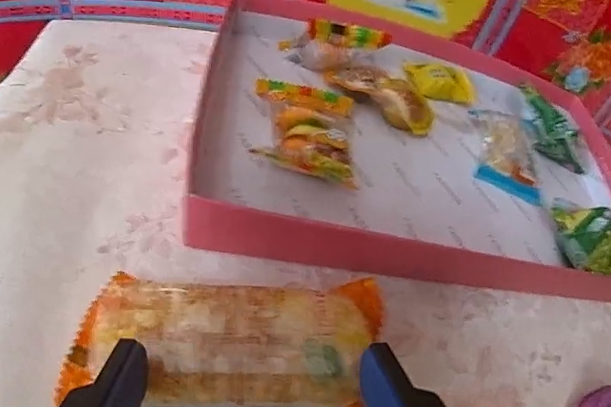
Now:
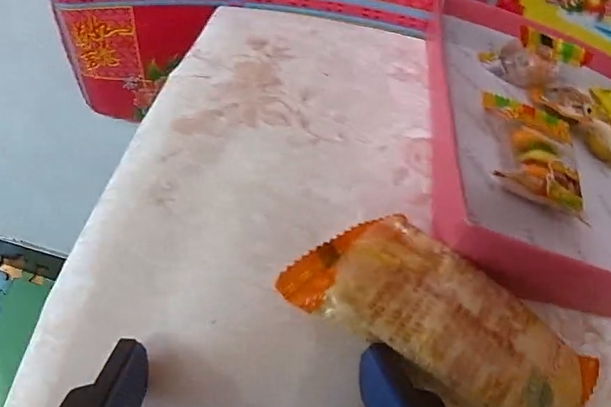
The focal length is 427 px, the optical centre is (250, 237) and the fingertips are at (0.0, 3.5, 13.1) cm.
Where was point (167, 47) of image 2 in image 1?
[13, 59]
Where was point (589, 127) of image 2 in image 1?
[378, 98]
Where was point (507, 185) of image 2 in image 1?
[270, 160]
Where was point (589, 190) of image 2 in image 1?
[375, 159]
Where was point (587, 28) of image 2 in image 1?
[398, 8]
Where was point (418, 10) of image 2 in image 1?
[224, 7]
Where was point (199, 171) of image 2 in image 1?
[1, 162]
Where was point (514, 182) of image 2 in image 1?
[270, 157]
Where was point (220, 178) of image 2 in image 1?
[16, 166]
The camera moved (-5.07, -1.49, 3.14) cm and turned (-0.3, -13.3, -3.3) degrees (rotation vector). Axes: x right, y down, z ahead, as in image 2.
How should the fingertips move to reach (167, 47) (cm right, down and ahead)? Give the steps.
Same point in image 1: (13, 59)
Lens distortion: too large to triangulate
Depth by eye ≈ 27.7 cm
Right of the camera ≈ -5.9 cm
Down from the camera ≈ -13.4 cm
Offset = (right, down, depth) − fingertips = (-5.9, -13.4, 27.7) − (0.0, 3.5, 13.1) = (-5.9, -16.9, 14.6) cm
Between the fingers? no
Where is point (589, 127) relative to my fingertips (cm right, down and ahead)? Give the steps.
Same point in image 1: (378, 98)
Lens distortion: too large to triangulate
Depth by eye ≈ 15.9 cm
Right of the camera ≈ 17.0 cm
Down from the camera ≈ -5.5 cm
Offset = (right, down, depth) − fingertips = (17.0, -5.5, 15.9) − (0.0, 3.5, 13.1) = (17.0, -9.0, 2.8) cm
Between the fingers? no
